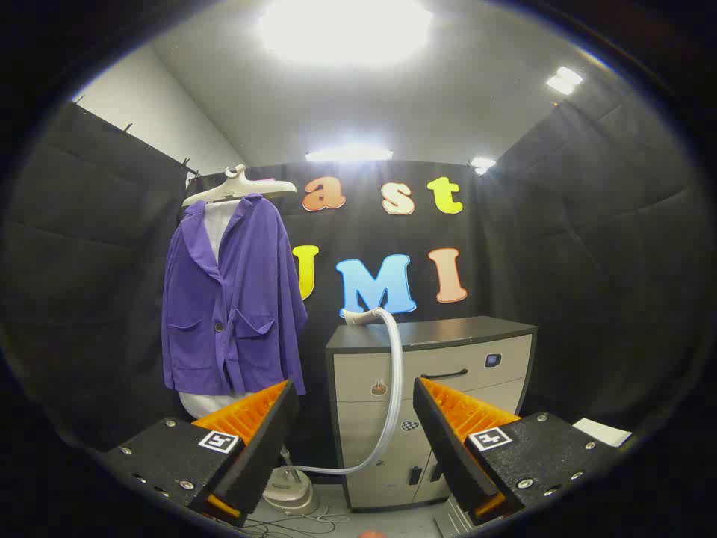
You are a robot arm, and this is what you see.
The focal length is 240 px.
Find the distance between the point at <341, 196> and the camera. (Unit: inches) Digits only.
49.0
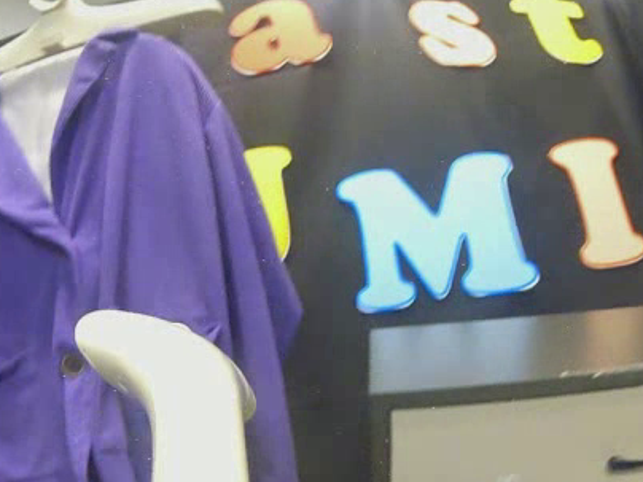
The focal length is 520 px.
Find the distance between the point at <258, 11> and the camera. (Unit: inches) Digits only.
45.3
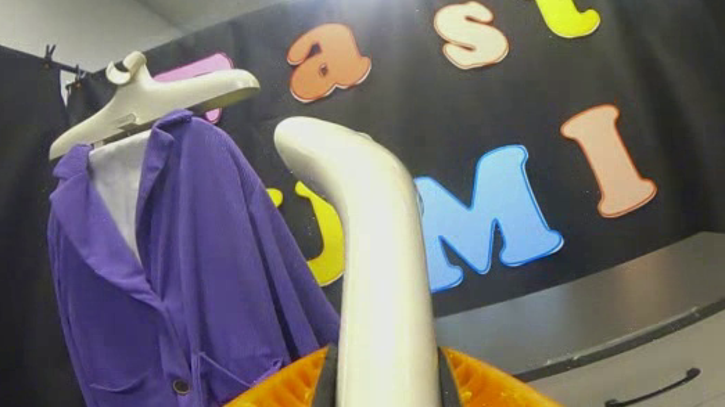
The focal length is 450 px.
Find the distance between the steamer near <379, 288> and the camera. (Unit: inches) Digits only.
5.1
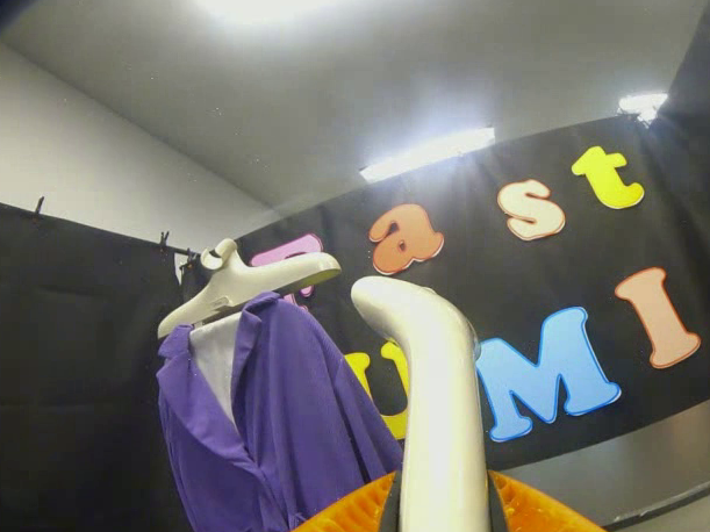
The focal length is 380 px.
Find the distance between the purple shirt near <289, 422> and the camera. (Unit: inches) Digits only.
17.2
